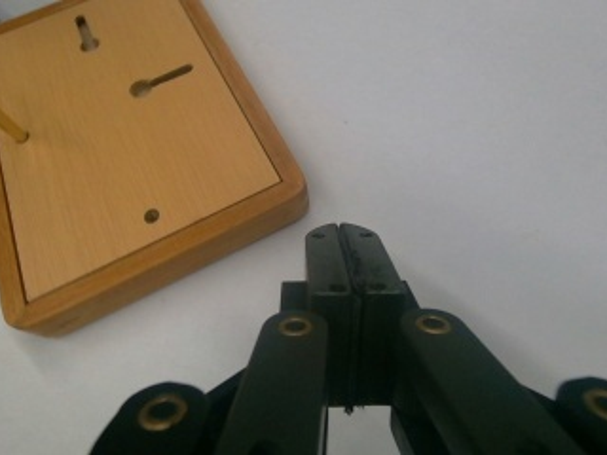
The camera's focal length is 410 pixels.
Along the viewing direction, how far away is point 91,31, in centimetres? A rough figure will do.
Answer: 20 centimetres, roughly.
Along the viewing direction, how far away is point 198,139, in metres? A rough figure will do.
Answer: Roughly 0.17 metres.
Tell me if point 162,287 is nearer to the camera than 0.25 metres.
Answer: Yes.
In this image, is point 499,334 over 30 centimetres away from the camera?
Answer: No.
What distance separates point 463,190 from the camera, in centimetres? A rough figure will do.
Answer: Somewhere near 17 centimetres.
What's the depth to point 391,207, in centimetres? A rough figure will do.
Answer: It's 17 centimetres away.
